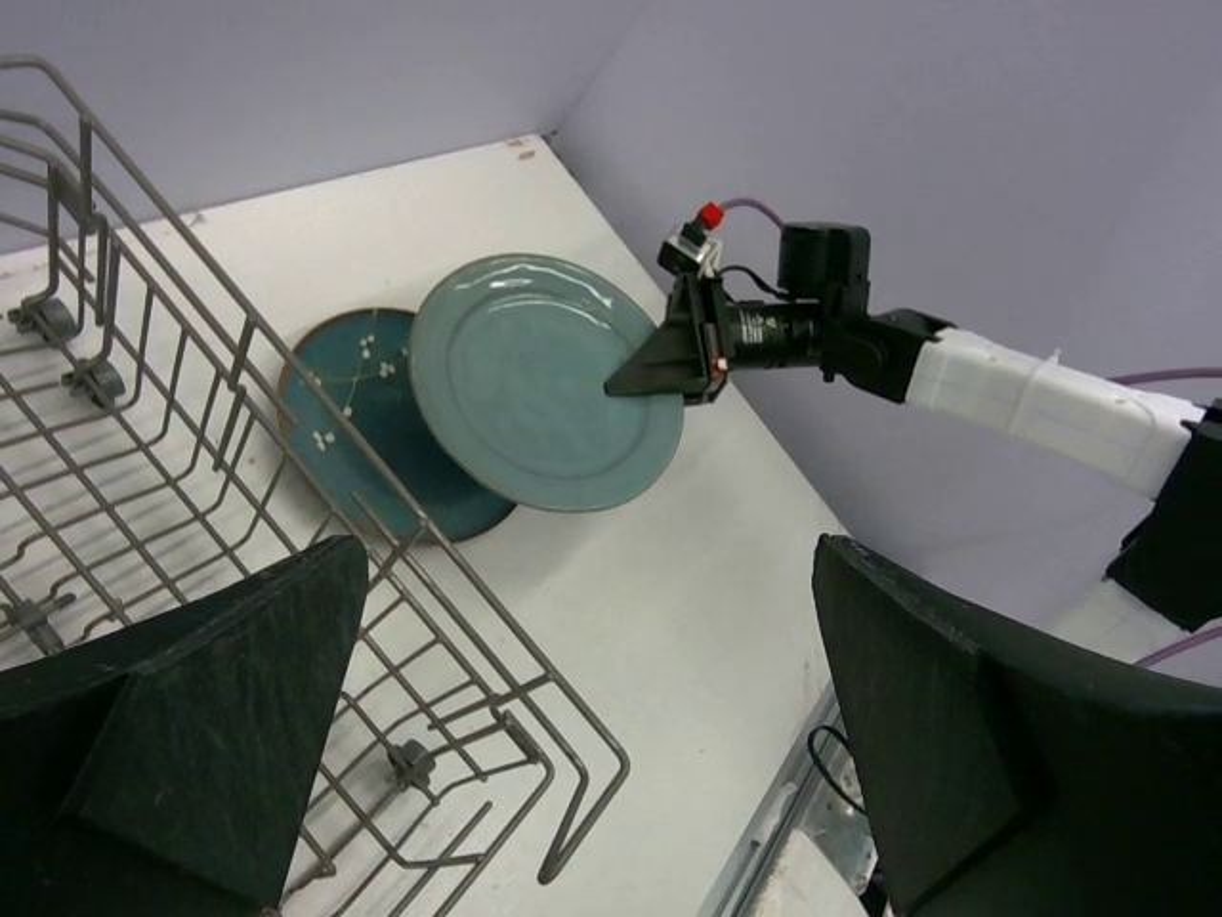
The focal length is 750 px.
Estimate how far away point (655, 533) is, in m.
0.735
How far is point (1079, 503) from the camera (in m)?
0.803
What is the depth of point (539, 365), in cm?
58.9
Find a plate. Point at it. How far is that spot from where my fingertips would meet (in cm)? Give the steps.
Where the fingertips would meet: at (587, 550), depth: about 14.9 cm
Plate: at (520, 339), depth: about 59.0 cm
Forward = object depth - fingertip depth = 59.0 - 14.9 = 44.1 cm
Right of the fingertips: about -7.0 cm
Down from the fingertips: about -11.8 cm
Total distance = sqrt(forward^2 + right^2 + down^2) = sqrt(44.1^2 + (-7.0)^2 + (-11.8)^2) = 46.2 cm
